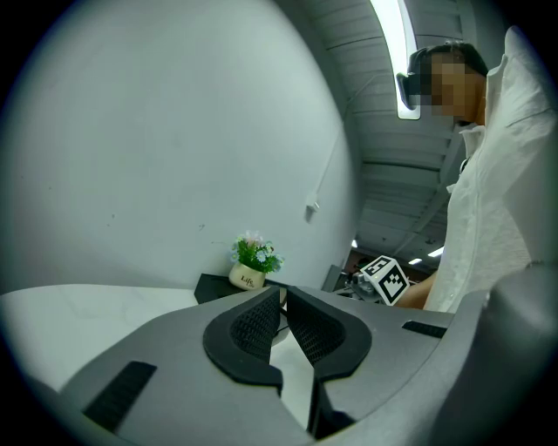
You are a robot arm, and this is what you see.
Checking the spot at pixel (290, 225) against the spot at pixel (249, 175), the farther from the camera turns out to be the spot at pixel (290, 225).
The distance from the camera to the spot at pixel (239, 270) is 41.0cm.
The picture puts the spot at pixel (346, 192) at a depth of 132.9cm.
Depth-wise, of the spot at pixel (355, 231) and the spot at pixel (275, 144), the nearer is the spot at pixel (275, 144).
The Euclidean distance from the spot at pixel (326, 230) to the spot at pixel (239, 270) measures 90.0cm.
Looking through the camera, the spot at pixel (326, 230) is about 112.5cm away.
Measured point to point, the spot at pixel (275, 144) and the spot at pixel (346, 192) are 110.4cm apart.
